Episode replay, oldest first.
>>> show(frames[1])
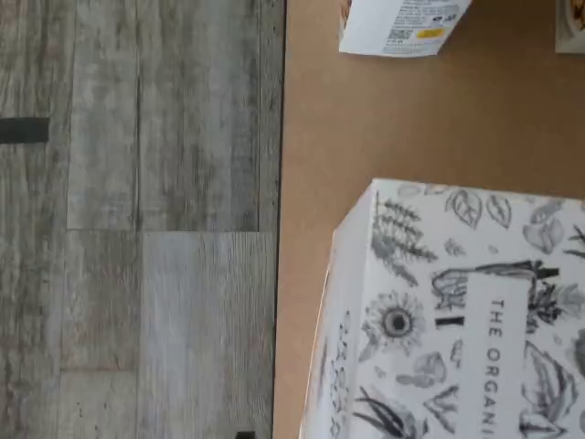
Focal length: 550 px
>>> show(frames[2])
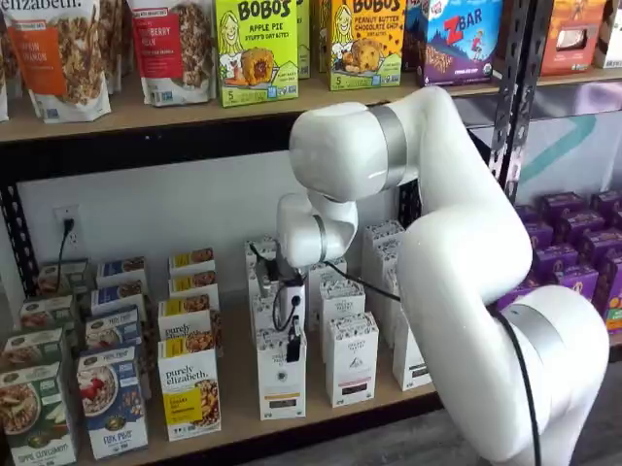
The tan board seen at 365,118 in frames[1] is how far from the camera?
The camera sees the tan board seen at 365,118 in frames[1] at a depth of 32.4cm.
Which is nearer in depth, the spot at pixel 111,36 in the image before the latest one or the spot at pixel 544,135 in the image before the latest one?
When the spot at pixel 111,36 in the image before the latest one and the spot at pixel 544,135 in the image before the latest one are compared by distance to the camera, the closer is the spot at pixel 544,135 in the image before the latest one.
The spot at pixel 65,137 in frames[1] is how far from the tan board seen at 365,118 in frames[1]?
Measured in 3D, the distance from the tan board seen at 365,118 in frames[1] to the spot at pixel 65,137 in frames[1] is 21.7cm.
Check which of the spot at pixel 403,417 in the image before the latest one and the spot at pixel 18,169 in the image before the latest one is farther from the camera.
Of the pair the spot at pixel 403,417 in the image before the latest one and the spot at pixel 18,169 in the image before the latest one, the one farther out is the spot at pixel 18,169 in the image before the latest one.
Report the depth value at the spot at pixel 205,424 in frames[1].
The spot at pixel 205,424 in frames[1] is at a depth of 38.0cm.
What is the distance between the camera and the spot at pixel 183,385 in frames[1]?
The distance from the camera to the spot at pixel 183,385 in frames[1] is 38.2cm.
